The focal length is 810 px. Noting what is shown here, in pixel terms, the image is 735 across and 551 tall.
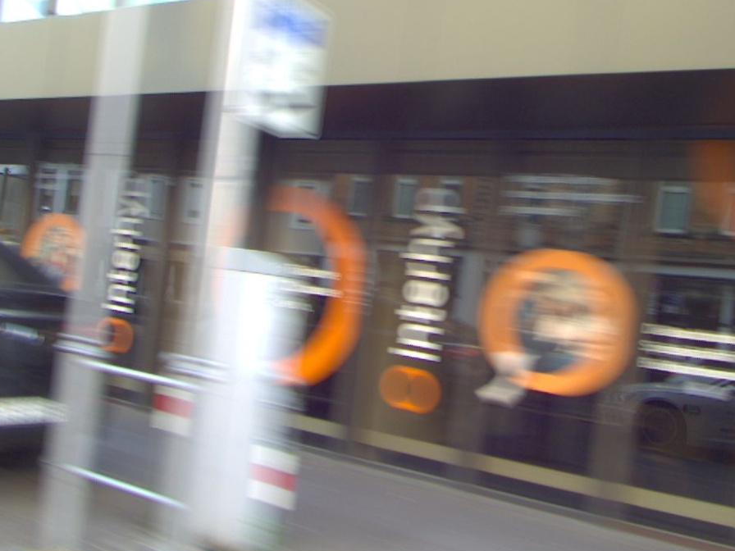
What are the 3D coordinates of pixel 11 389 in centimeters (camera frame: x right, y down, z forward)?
(-212, 66, 489)

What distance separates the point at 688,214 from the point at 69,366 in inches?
259

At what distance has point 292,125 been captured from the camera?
16.2ft

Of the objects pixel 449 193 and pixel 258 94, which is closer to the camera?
pixel 258 94

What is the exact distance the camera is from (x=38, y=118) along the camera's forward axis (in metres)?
8.90

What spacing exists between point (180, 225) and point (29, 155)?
2.59 m

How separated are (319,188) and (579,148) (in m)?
3.11

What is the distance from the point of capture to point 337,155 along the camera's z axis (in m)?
8.23

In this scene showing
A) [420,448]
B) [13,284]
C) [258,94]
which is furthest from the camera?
[420,448]

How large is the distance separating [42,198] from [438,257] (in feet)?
19.1

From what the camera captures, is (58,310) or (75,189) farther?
(75,189)

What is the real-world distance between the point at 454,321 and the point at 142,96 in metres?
4.01

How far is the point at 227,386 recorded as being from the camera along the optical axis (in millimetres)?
4575

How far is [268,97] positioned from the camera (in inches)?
185

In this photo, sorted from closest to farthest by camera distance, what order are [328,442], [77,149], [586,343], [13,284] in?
1. [13,284]
2. [586,343]
3. [328,442]
4. [77,149]

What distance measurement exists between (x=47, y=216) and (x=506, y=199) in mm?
7820

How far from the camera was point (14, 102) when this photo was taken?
825 cm

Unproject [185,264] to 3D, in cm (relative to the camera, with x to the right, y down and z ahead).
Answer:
(-205, -11, 930)

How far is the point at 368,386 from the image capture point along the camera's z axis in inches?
304

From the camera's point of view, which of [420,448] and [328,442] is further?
[328,442]

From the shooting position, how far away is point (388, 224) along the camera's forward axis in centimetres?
774

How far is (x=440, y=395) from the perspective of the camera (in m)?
8.89

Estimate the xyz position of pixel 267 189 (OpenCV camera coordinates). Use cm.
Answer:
(-100, -82, 822)
